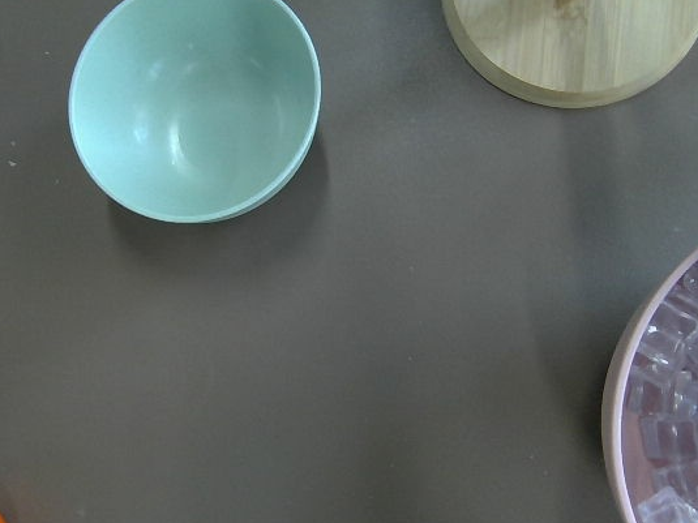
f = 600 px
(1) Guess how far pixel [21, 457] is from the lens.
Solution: Maybe 35.7 cm.
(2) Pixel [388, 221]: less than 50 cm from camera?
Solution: Yes.
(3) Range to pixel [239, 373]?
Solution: It's roughly 35.1 cm from the lens.
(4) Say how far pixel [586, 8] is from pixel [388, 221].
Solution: Roughly 16.5 cm in a straight line.
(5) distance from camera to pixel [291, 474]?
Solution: That's 34.0 cm.
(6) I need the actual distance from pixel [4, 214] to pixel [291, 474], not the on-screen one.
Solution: I'd say 24.4 cm.
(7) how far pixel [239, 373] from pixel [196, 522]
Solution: 8.8 cm
